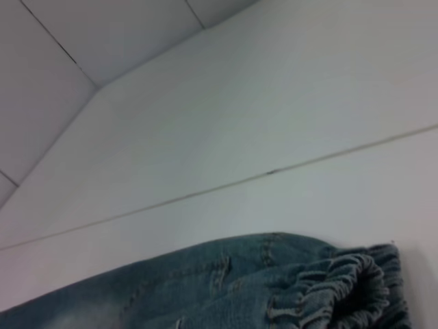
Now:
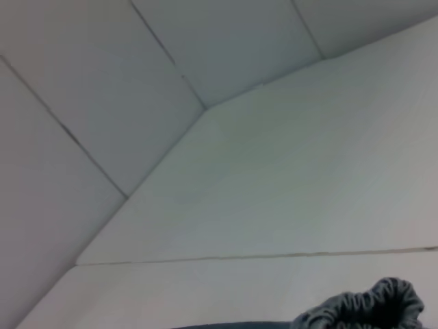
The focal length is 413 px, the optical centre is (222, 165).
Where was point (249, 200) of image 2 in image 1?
[133, 164]
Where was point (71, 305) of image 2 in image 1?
out of view
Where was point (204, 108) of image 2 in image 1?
[96, 88]
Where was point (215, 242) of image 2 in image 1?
[101, 208]
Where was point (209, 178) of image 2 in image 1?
[99, 152]
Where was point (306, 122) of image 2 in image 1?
[186, 87]
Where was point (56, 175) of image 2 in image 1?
out of view
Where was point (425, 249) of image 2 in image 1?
[268, 174]
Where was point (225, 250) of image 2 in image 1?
[109, 212]
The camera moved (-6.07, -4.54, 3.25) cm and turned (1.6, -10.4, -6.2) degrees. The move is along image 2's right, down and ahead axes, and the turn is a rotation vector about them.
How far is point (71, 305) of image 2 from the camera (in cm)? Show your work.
Match in image 1: out of view, so can't triangulate
Depth by eye ≈ 71.1 cm
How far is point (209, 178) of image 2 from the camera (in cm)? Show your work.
Match in image 1: (99, 152)
Lens distortion: small
Without the rotation = (99, 152) rotated by (-1.6, 10.4, 6.2) degrees = (179, 155)
Parallax in x = 179 − 209 = -30 px
Pixels from centre = 179 − 222 = -43 px
Depth = (focal length × move right − pixels from centre × move ahead) / parallax = (413 × (-6.07) − (-43) × 3.25) / (-30) = (-2506.91 − (-139.75)) / (-30) = -2367.16 / (-30) = 78.9 cm
